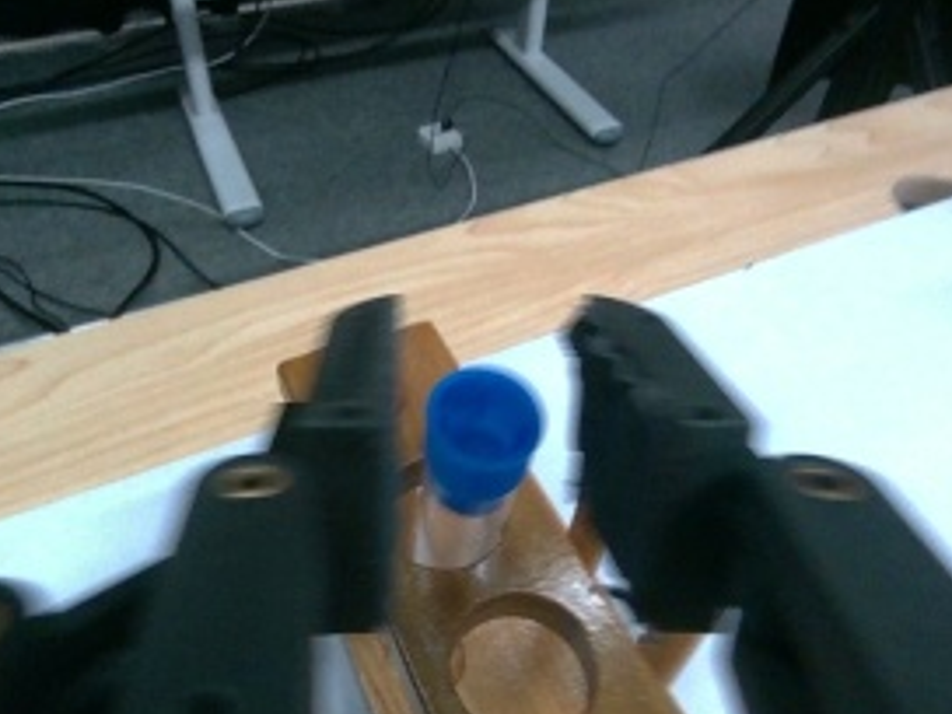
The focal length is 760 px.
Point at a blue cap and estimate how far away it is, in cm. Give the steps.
Pixel: (484, 418)
Edge pixels: (483, 369), (483, 512)
Apparent span = 512 − 369 = 143 px
Real span ≈ 1.7 cm
Depth = focal length × real span ÷ apparent span = 760 × 1.7 ÷ 143 = 9.0 cm
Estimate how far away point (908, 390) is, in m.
0.271
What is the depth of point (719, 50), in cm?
183.7
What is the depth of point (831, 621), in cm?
5.5
